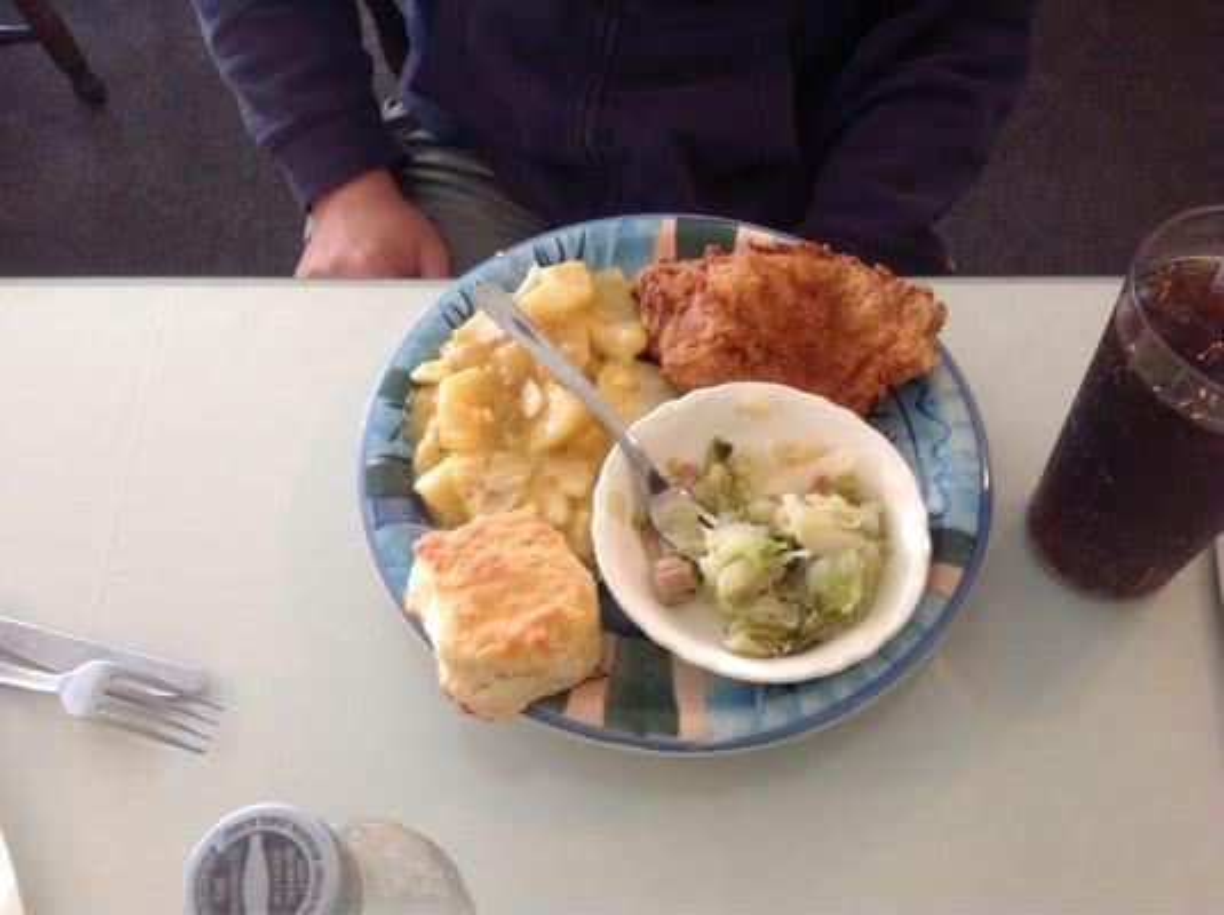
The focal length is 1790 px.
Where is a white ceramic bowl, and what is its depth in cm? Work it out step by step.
Position in the image: (760, 435)
Edges: (595, 495), (930, 552)
Span in pixels = √((930 − 595)² + (552 − 495)²) = 340 px
Physical span ≈ 13.8 cm
Depth = focal length × physical span ÷ span in pixels = 1790 × 13.8 ÷ 340 = 72.7 cm
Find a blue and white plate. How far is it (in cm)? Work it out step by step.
Position in the image: (632, 659)
Edges: (376, 390), (943, 627)
Span in pixels = √((943 − 376)² + (627 − 390)²) = 615 px
Physical span ≈ 25.3 cm
Depth = focal length × physical span ÷ span in pixels = 1790 × 25.3 ÷ 615 = 73.6 cm
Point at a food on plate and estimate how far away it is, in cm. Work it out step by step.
Position in the image: (788, 321)
Edges: (641, 307), (934, 335)
Span in pixels = √((934 − 641)² + (335 − 307)²) = 294 px
Physical span ≈ 12.6 cm
Depth = focal length × physical span ÷ span in pixels = 1790 × 12.6 ÷ 294 = 76.7 cm
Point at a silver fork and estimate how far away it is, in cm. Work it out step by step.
Position in the image: (595, 403)
Edges: (483, 284), (708, 527)
Span in pixels = √((708 − 483)² + (527 − 284)²) = 331 px
Physical span ≈ 13.9 cm
Depth = focal length × physical span ÷ span in pixels = 1790 × 13.9 ÷ 331 = 75.2 cm
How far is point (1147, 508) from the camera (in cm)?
69.7
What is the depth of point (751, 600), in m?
0.704
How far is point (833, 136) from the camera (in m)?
0.975
